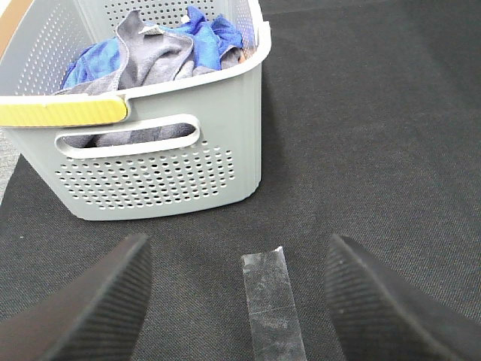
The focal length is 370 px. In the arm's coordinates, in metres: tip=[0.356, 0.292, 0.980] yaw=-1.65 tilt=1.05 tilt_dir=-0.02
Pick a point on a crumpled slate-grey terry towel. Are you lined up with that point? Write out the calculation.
Crumpled slate-grey terry towel: at (153, 52)
Going straight down, the gripper lands: below the picture
Offset right in the picture: about -0.117 m
Offset up in the picture: about 0.348 m
Picture right, in the arm's axes = (cos(yaw), sin(yaw)) = (cos(-1.65), sin(-1.65)) = (-0.079, -0.997)
Picture up, in the arm's axes = (-sin(yaw), cos(yaw)) = (0.997, -0.079)
Move = offset right * picture right + offset up * picture up = -0.117 * (-0.079, -0.997) + 0.348 * (0.997, -0.079) = (0.356, 0.089) m
Goal = tip + move = (0.356, 0.292) + (0.356, 0.089) = (0.712, 0.381) m
Distance to move = sqrt(0.356^2 + 0.089^2) = 0.367 m
Lined up (within 0.02 m)? 0.367 >= 0.02, so no
